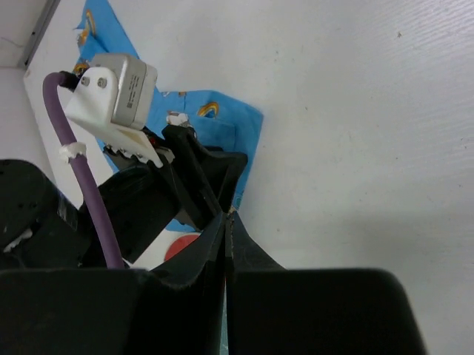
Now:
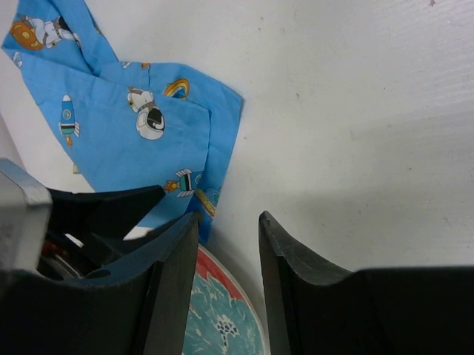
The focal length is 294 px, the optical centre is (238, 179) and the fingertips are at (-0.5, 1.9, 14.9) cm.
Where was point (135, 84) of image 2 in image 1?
[173, 108]
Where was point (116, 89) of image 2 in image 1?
[157, 112]
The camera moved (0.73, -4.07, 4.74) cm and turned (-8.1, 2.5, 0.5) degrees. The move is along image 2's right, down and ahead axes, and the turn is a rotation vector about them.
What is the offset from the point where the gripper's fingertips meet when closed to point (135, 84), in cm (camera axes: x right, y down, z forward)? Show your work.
Match in image 1: (173, 108)
Lens distortion: small
With the camera's turn undone = (173, 108) rotated by (8.1, -2.5, -0.5) degrees = (155, 62)
Shift in y = 62 − 84 = -22 px
Pixels from centre = 62 − 179 = -117 px
Depth = (focal length × move down − pixels from centre × move ahead) / shift = (294 × (-4.07) − (-117) × 4.74) / (-22) = (-1196.58 − (-554.58)) / (-22) = -642 / (-22) = 29.2 cm
Right of the camera = (x − centre x) × depth / focal length = (135 − 238) × 29.2 / 294 = -10.2 cm
Down from the camera = (y − centre y) × depth / focal length = (84 − 179) × 29.2 / 294 = -9.4 cm
Offset = (right, down, depth) − fingertips = (-10.2, -9.4, 29.2) − (-0.5, 1.9, 14.9) = (-9.7, -11.3, 14.3) cm
Would the fingertips close on that exact spot? no
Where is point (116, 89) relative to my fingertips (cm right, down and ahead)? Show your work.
Match in image 1: (157, 112)
Lens distortion: small
With the camera's turn undone = (157, 112) rotated by (8.1, -2.5, -0.5) degrees = (138, 66)
Shift in y = 66 − 89 = -23 px
Pixels from centre = 66 − 179 = -113 px
Depth = (focal length × move down − pixels from centre × move ahead) / shift = (294 × (-4.07) − (-113) × 4.74) / (-23) = (-1196.58 − (-535.62)) / (-23) = -660.96 / (-23) = 28.7 cm
Right of the camera ≈ -12.0 cm
Down from the camera ≈ -8.9 cm
Offset = (right, down, depth) − fingertips = (-12.0, -8.9, 28.7) − (-0.5, 1.9, 14.9) = (-11.5, -10.8, 13.8) cm
Would the fingertips close on that exact spot? no
